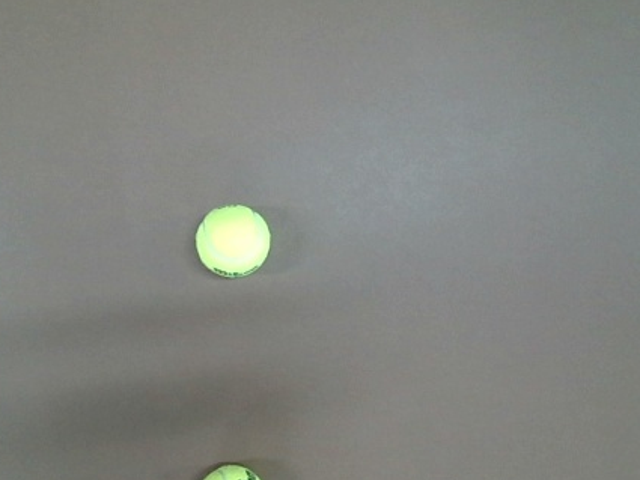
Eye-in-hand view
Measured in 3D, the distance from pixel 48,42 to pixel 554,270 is 54.1 centimetres.
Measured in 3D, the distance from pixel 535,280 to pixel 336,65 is 28.8 centimetres.
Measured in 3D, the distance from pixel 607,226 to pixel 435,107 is 20.8 centimetres.
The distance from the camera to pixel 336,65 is 57.4 centimetres.
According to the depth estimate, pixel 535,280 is 58.8 centimetres from the camera.
